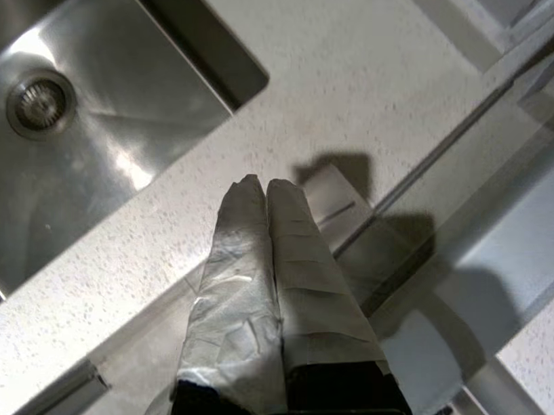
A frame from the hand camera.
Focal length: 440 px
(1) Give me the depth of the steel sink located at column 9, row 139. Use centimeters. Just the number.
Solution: 68
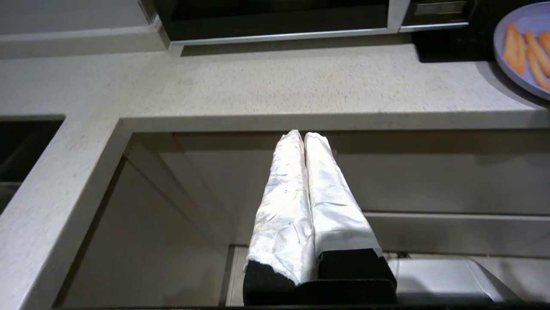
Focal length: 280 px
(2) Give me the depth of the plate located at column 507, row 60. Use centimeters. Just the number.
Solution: 38
